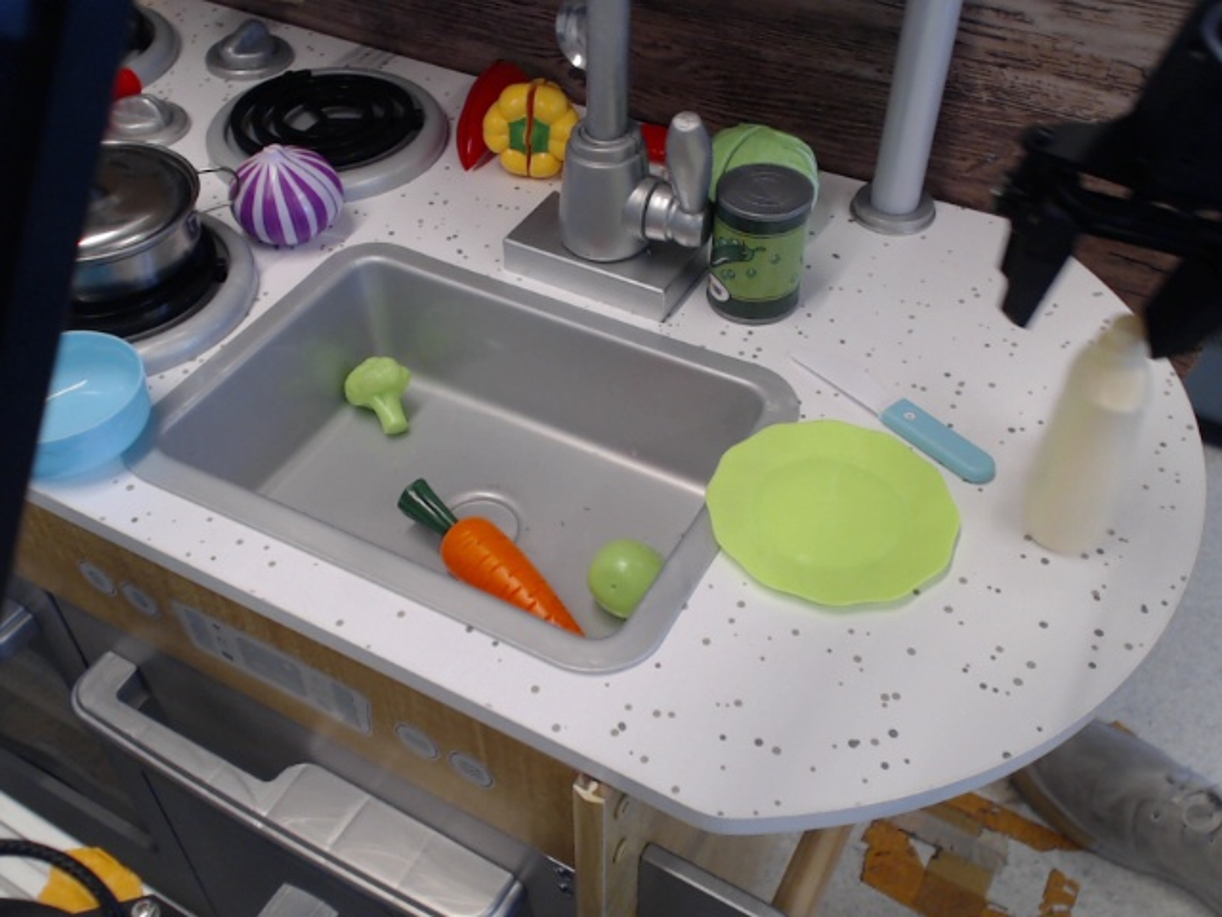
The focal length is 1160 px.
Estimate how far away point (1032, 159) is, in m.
0.359
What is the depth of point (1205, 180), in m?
0.344
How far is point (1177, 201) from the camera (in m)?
0.349
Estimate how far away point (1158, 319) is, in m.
0.407
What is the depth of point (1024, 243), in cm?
37.4
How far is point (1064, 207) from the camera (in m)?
0.361
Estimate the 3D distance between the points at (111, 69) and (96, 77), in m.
0.002
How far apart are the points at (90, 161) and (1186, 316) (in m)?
0.364
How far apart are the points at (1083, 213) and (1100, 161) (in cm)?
1.8
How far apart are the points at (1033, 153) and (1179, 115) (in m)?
0.041
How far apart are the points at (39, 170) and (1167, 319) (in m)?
0.378
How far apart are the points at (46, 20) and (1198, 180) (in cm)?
33.0
